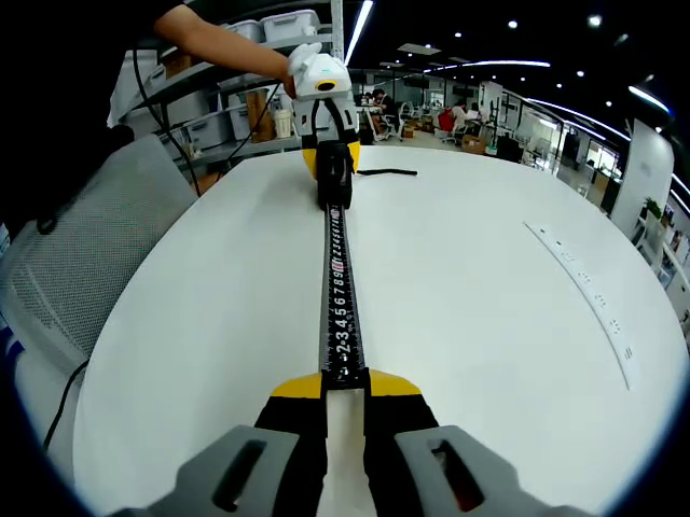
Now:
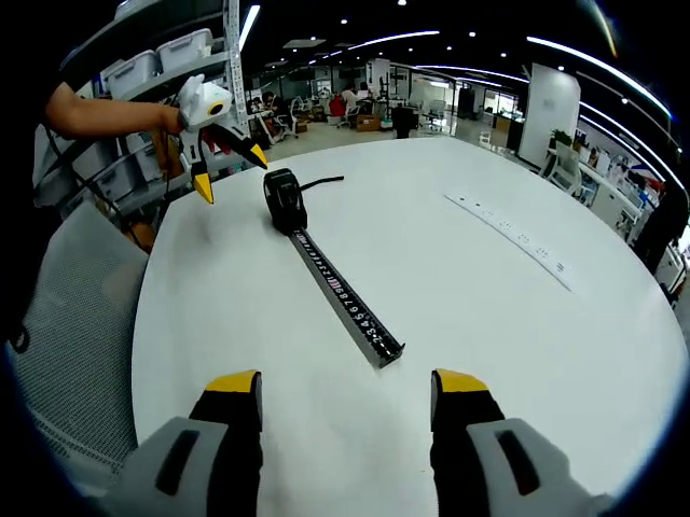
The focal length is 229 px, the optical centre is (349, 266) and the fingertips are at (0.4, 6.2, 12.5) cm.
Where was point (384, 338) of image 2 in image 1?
[352, 350]
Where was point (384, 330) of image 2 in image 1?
[358, 341]
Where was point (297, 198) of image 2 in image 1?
[343, 173]
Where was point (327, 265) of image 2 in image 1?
[343, 246]
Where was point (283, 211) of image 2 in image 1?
[325, 183]
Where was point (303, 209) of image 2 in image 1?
[349, 187]
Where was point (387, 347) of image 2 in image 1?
[348, 364]
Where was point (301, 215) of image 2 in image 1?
[344, 193]
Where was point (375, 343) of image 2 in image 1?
[337, 351]
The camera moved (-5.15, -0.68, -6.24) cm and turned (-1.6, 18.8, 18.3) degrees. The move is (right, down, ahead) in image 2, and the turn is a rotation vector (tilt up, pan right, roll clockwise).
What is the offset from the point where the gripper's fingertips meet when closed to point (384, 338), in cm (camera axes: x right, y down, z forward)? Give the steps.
Match in image 1: (352, 350)
Lens distortion: small
Without the rotation = (352, 350) rotated by (1.6, -18.8, -18.3) degrees = (303, 352)
Disparity in x = 303 − 384 = -81 px
Pixels from centre = 303 − 349 = -46 px
Depth = (focal length × move right − pixels from centre × move ahead) / disparity = (229 × (-5.15) − (-46) × (-6.24)) / (-81) = (-1179.35 − 287.04) / (-81) = -1466.39 / (-81) = 18.1 cm
Right of the camera ≈ 2.9 cm
Down from the camera ≈ 6.0 cm
From the fingertips = (right, down, depth) − fingertips = (2.9, 6.0, 18.1) − (0.4, 6.2, 12.5) = (2.5, -0.2, 5.6) cm
Is that point where the fingertips would close? no
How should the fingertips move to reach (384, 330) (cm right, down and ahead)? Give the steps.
Match in image 1: (358, 341)
Lens distortion: small
Without the rotation = (358, 341) rotated by (1.6, -18.8, -18.3) degrees = (306, 341)
Disparity in x = 306 − 384 = -78 px
Pixels from centre = 306 − 349 = -43 px
Depth = (focal length × move right − pixels from centre × move ahead) / disparity = (229 × (-5.15) − (-43) × (-6.24)) / (-78) = (-1179.35 − 268.32) / (-78) = -1447.67 / (-78) = 18.6 cm
Right of the camera ≈ 3.0 cm
Down from the camera ≈ 5.4 cm
From the fingertips = (right, down, depth) − fingertips = (3.0, 5.4, 18.6) − (0.4, 6.2, 12.5) = (2.6, -0.8, 6.1) cm
Is that point where the fingertips would close? no
